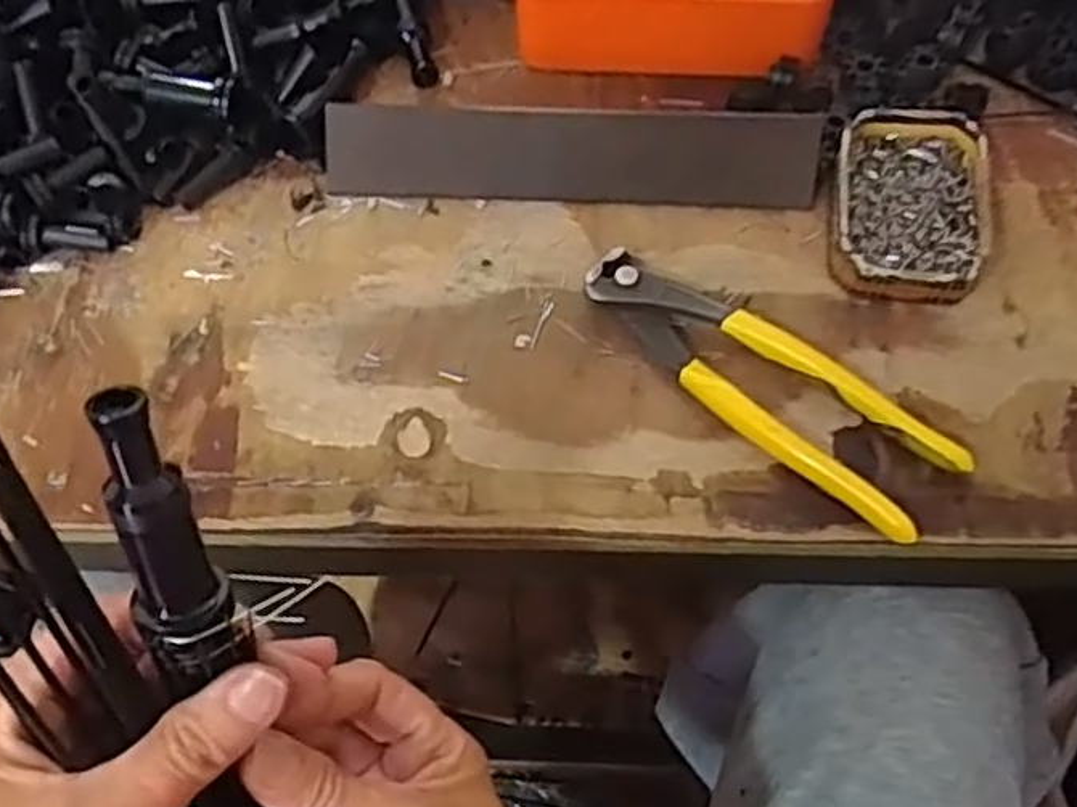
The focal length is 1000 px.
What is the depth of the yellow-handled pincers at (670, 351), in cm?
40.5
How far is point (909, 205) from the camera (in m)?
0.420
